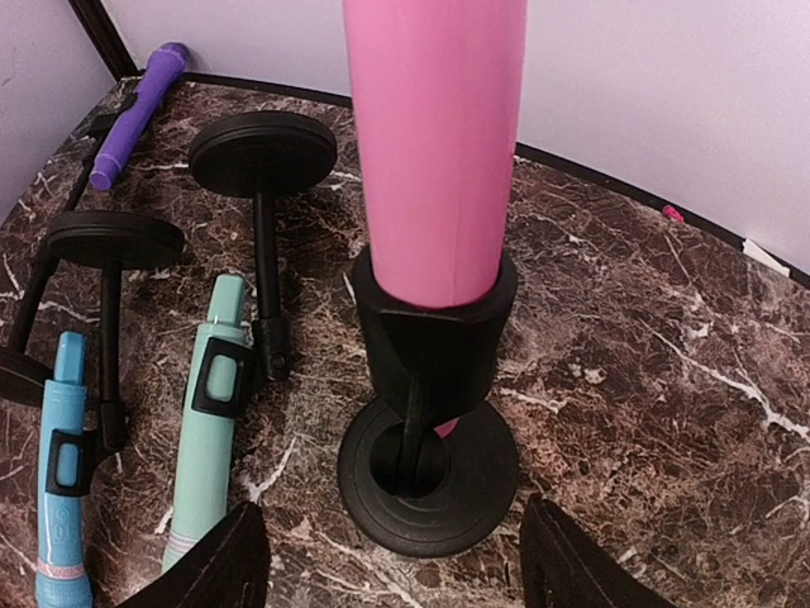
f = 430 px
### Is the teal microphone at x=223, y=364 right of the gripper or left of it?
left

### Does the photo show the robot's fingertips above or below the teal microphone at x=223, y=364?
below

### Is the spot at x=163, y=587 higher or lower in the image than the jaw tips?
lower

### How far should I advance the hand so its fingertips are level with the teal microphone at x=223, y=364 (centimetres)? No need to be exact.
14 centimeters

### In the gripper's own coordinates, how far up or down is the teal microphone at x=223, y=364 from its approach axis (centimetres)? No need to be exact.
5 centimeters down

